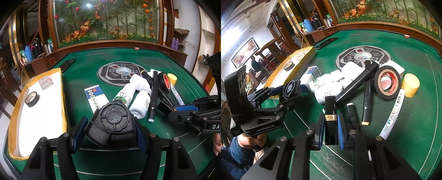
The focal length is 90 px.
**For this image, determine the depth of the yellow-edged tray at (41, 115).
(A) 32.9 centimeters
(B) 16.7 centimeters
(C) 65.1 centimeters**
B

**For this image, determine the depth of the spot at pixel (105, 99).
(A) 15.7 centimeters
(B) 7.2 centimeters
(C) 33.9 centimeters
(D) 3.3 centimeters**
A

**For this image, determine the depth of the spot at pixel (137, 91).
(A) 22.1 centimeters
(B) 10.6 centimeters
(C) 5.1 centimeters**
A

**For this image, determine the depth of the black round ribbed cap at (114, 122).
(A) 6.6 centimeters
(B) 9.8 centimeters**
B

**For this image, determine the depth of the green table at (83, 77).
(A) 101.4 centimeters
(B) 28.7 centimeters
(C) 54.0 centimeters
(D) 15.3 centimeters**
B

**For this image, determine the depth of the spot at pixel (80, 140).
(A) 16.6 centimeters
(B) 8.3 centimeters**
B

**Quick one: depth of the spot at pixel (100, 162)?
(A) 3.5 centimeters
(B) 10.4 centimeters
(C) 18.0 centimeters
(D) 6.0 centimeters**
B

